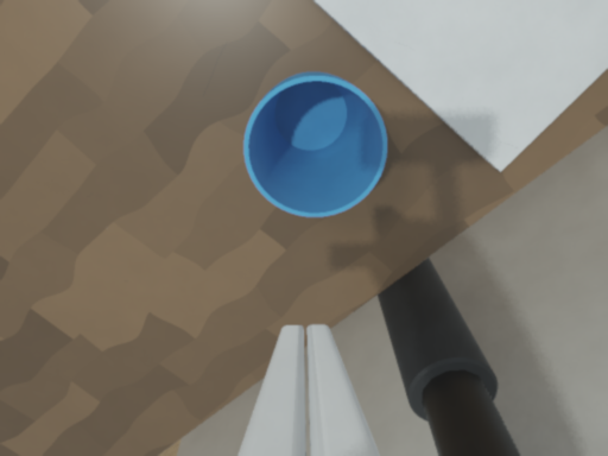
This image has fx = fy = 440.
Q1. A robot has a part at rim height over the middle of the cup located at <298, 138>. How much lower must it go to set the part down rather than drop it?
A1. 4.3 in

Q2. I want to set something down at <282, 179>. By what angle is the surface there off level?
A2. 86°

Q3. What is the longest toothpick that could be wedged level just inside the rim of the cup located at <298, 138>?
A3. 2.9 in

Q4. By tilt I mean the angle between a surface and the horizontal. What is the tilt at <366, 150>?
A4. 86°

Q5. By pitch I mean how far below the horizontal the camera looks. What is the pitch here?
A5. 65°

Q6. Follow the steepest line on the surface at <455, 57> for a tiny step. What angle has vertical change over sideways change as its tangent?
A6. 0°

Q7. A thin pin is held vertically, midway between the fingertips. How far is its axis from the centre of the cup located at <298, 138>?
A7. 0.4 in

